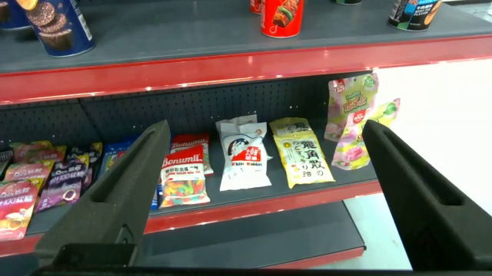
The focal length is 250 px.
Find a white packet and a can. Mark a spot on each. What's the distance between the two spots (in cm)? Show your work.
White packet: pixel (241, 137), depth ≈ 76.2 cm
Can: pixel (412, 14), depth ≈ 41.4 cm
Gap in the image plane ≈ 35.2 cm
Depth gap = 76.2 - 41.4 = 34.8 cm
Total distance = sqrt(gap in the image plane^2 + depth gap^2) = sqrt(35.2^2 + 34.8^2) = 49.5 cm
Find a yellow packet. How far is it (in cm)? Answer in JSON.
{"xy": [304, 164], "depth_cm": 75.9}
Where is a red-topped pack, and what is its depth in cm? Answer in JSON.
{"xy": [185, 141], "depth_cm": 82.1}
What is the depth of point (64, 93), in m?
0.352
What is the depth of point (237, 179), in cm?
71.1
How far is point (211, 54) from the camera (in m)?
0.360
